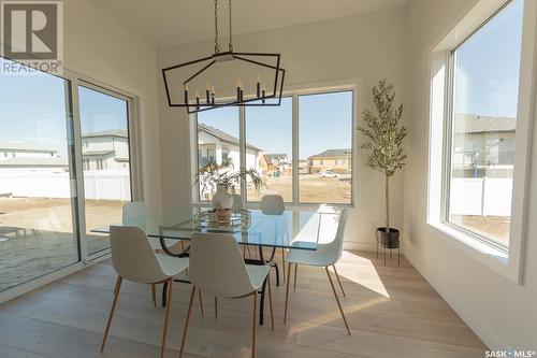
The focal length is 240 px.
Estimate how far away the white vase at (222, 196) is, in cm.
230.9
